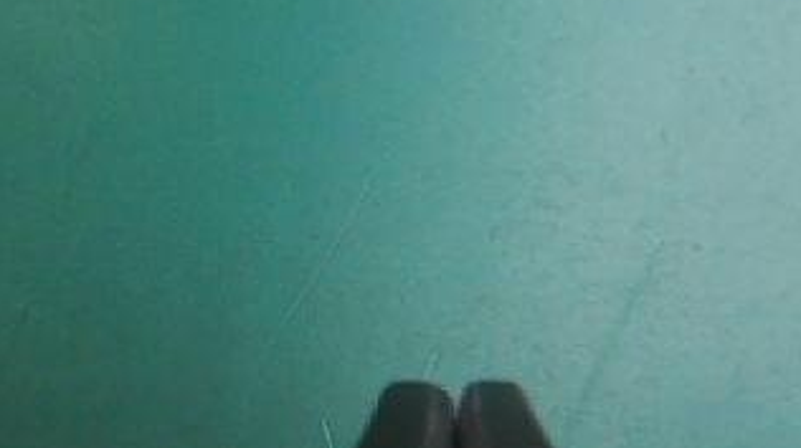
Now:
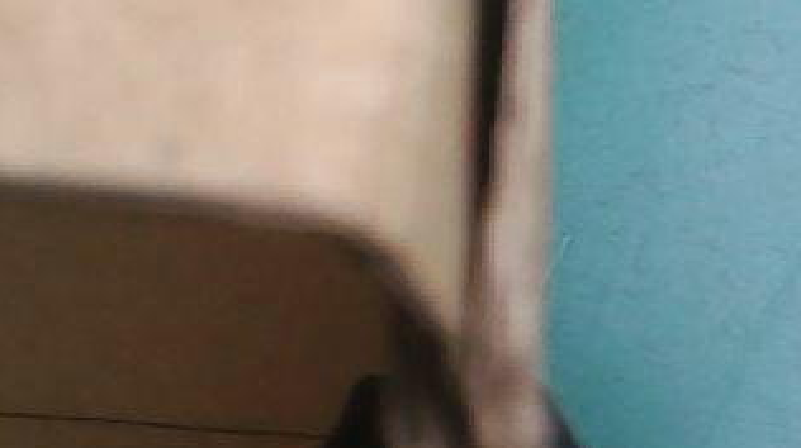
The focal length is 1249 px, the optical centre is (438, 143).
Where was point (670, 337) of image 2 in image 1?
hidden
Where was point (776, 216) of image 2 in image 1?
[582, 320]
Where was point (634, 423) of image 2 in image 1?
out of view
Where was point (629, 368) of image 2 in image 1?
out of view
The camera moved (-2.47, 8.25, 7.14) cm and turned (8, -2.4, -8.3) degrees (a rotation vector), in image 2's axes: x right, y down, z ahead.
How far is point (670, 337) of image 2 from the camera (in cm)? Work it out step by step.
Same point in image 1: hidden, so can't triangulate
Estimated depth ~ 23.7 cm
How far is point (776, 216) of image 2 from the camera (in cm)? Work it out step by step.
Same point in image 1: (582, 320)
Lens distortion: small
Corrected for the turn = (582, 320) rotated by (-8, 2.4, 8.3) degrees = (600, 527)
Parallax in y = 527 - 216 = 311 px
Pixels from centre = 527 - 143 = 384 px
Depth = (focal length * move down - pixels from centre * move ahead) / parallax = (1249 * 8.25 - 384 * 7.14) / 311 = (10304.25 - 2741.76) / 311 = 7562.49 / 311 = 24.3 cm
